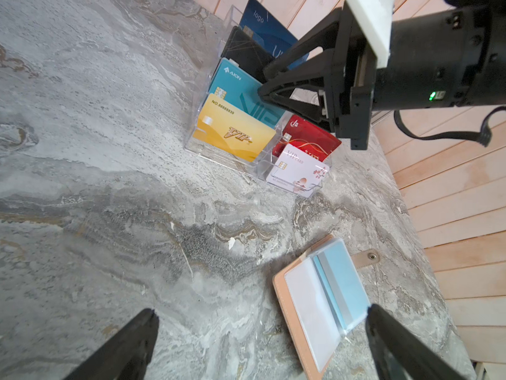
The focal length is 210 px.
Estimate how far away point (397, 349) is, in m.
0.071
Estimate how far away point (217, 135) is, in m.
0.245
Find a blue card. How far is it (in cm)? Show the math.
Location: (235, 86)
Opposite edges: (215, 74), (283, 112)
Apparent size = sqrt((283 - 215)^2 + (112 - 74)^2) = 78 px
Physical size ≈ 8.2 cm
Depth = focal length * physical size / apparent size = 210 * 8.2 / 78 = 22.1 cm
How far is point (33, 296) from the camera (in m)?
0.129
